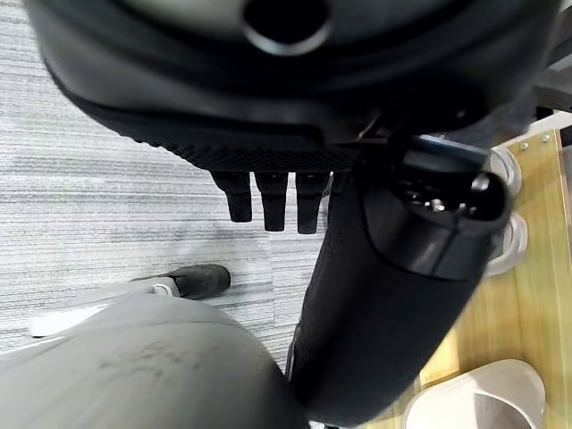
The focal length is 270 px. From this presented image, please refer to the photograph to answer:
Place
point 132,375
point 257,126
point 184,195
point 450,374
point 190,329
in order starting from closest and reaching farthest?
1. point 257,126
2. point 132,375
3. point 190,329
4. point 450,374
5. point 184,195

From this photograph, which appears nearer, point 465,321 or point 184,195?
point 465,321

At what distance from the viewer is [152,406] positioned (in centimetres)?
6.9

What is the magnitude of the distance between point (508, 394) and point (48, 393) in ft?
1.54

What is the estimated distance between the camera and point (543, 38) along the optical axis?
44 millimetres

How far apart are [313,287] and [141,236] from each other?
1.726 ft

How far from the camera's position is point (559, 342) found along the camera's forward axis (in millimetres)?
412

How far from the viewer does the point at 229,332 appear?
0.12m

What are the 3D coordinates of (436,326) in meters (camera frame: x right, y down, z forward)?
(0.032, 0.024, 0.064)

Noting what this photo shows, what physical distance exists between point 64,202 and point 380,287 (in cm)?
61.1

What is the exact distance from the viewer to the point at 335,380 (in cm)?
7.9

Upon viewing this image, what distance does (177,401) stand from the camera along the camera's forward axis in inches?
2.87

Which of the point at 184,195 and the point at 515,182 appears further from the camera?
the point at 184,195

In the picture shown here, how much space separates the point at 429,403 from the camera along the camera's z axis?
34.1 centimetres

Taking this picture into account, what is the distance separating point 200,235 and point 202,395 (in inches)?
19.29

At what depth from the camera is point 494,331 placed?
399 millimetres

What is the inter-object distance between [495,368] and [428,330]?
432mm

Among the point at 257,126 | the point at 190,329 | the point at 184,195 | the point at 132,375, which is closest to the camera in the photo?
the point at 257,126

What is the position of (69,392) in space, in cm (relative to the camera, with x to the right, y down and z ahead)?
(-6.3, 4.6, 7.3)

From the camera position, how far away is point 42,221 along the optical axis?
47.3 centimetres

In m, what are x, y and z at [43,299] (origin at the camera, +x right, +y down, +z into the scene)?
(-0.451, 0.131, 0.472)

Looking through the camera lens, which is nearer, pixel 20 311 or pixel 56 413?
pixel 56 413
